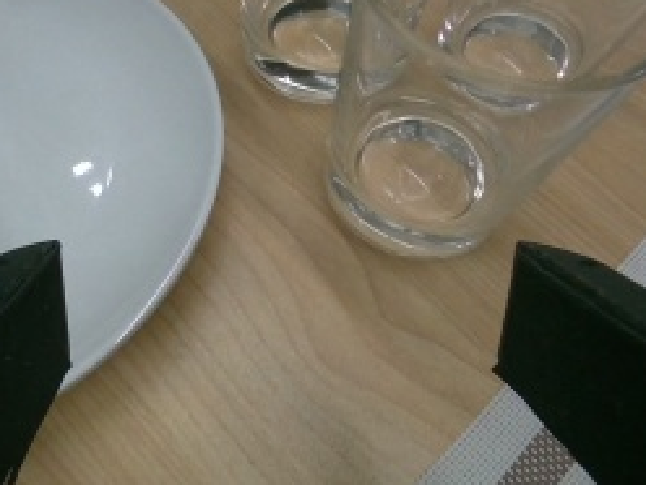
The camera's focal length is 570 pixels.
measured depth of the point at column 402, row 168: 6.3 inches
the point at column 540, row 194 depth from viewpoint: 8.4 inches
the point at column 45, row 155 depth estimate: 7.3 inches
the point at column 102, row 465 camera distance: 5.8 inches
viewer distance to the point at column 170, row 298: 6.9 inches
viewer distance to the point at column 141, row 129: 7.5 inches
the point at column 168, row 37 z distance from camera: 7.8 inches
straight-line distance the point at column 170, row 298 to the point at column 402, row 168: 3.2 inches
